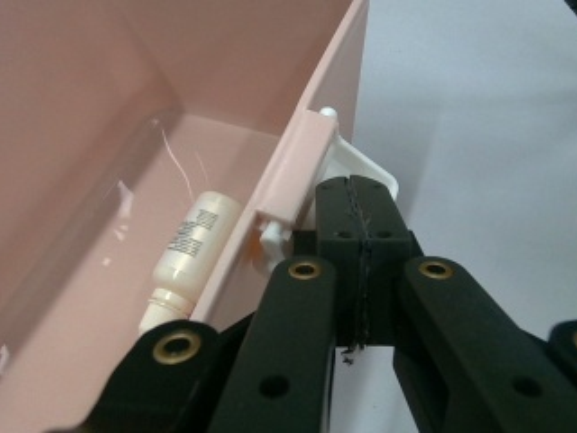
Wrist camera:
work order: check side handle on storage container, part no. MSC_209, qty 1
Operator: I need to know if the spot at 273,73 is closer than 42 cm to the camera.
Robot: yep
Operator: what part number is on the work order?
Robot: MSC_209
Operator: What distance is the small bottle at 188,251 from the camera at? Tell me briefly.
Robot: It's roughly 19.4 cm from the lens.
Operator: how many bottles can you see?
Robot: just one
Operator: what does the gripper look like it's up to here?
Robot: it seems to be grabbing or working the white handle on the side of the pink container.
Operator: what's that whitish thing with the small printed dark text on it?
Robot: it's a small plastic bottle with a cap.
